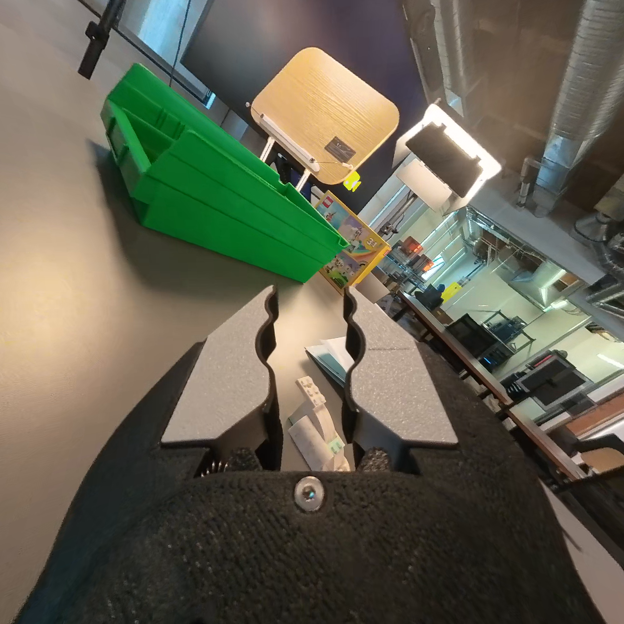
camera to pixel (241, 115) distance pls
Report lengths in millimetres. Roughly 1382 mm.
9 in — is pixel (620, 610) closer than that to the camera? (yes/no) No.
